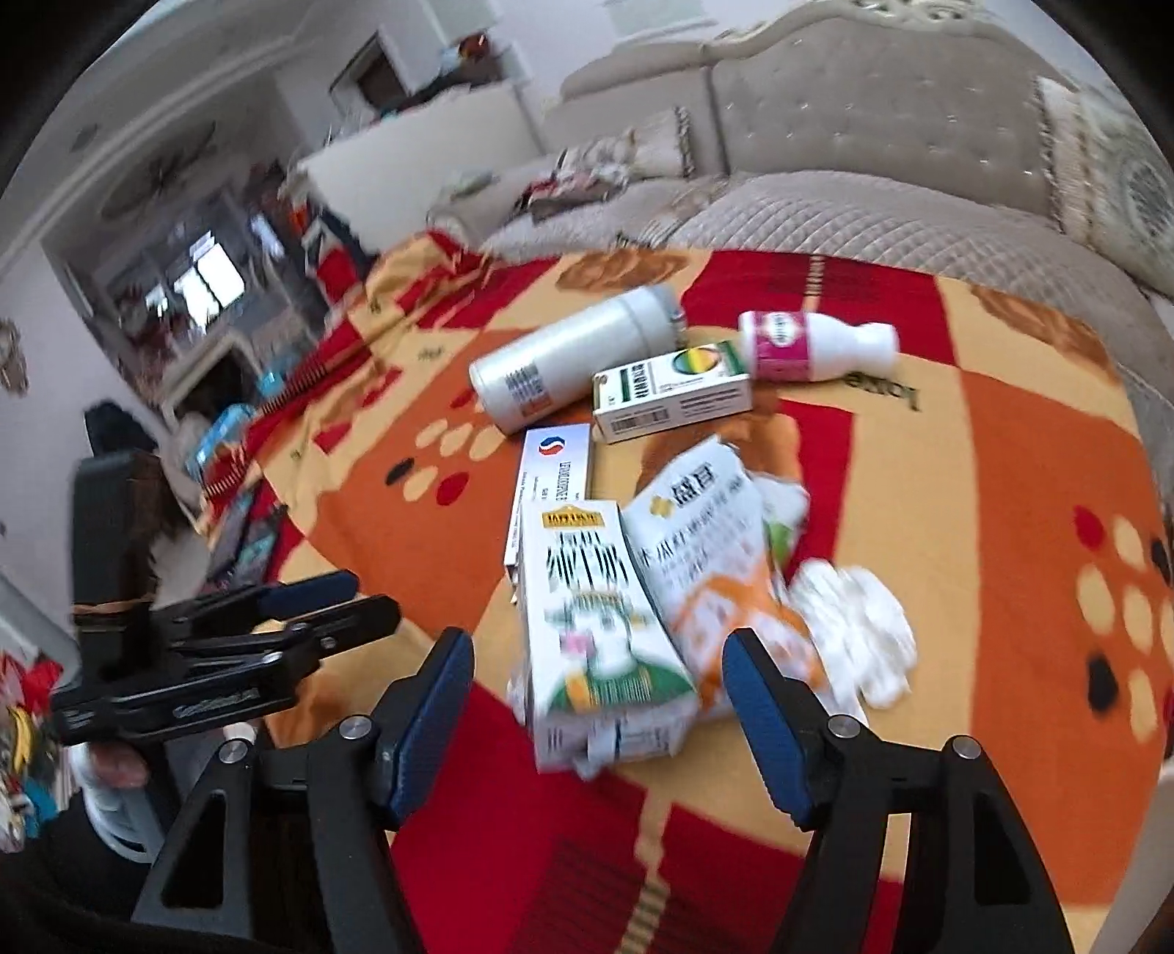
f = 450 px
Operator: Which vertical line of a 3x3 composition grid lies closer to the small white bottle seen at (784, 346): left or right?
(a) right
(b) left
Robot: (a)
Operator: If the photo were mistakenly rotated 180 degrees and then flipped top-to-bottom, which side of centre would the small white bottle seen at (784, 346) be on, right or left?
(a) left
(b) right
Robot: (a)
